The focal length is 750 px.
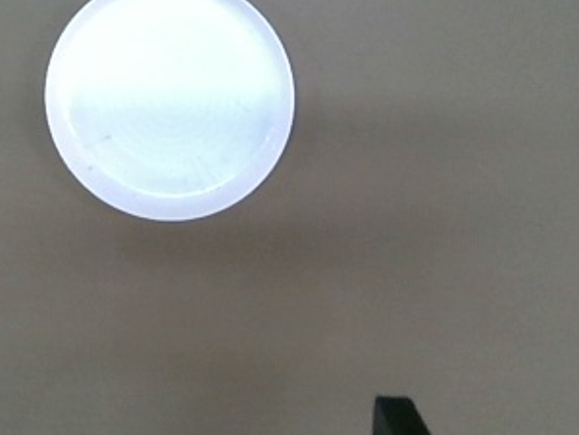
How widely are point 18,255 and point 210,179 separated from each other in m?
0.168

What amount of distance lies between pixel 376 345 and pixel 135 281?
8.01 inches

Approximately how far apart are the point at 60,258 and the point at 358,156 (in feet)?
0.821

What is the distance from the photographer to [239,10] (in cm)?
53.3

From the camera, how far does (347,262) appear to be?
61.0cm

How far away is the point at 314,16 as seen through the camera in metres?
0.548

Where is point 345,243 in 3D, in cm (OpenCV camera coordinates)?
(4.3, 1.9, 60.5)

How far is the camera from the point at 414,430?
5.46 inches

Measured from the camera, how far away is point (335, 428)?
65.4 centimetres

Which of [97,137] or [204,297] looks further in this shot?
[204,297]

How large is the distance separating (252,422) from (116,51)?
0.329 meters

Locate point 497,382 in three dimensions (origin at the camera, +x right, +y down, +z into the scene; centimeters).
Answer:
(17.0, 13.4, 65.2)

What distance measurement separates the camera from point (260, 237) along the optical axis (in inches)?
23.52

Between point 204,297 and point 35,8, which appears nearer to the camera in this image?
point 35,8

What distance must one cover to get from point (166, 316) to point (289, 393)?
0.123m

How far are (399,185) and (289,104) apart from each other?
0.112m

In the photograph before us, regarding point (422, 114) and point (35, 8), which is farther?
point (422, 114)

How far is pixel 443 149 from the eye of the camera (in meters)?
0.588

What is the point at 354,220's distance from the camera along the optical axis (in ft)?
1.967

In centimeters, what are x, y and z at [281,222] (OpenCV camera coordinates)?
(-0.7, 0.3, 59.5)

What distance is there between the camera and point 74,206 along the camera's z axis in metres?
0.578
